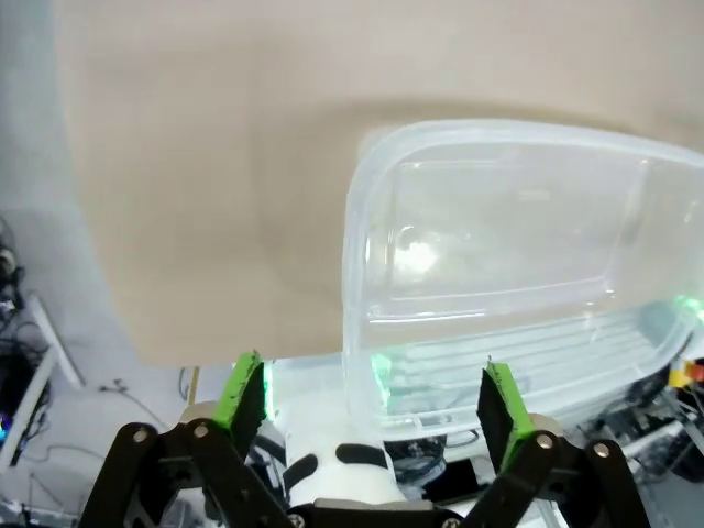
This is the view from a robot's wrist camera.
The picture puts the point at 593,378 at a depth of 29.9 cm.
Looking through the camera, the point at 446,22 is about 21.3 cm away.
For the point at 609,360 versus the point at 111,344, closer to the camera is the point at 609,360.
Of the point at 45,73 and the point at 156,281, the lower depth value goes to the point at 156,281.
